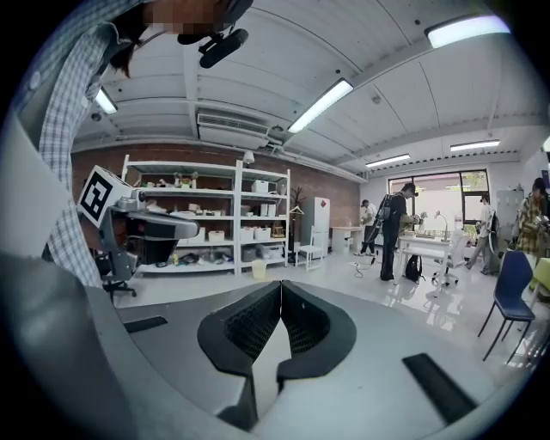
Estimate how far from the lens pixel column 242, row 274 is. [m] Its depth is about 2.206 m.
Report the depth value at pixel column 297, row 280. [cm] Looks like 206.5 cm.
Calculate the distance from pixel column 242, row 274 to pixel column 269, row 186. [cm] It comes to 202.6 cm.
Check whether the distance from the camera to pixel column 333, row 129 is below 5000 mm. yes
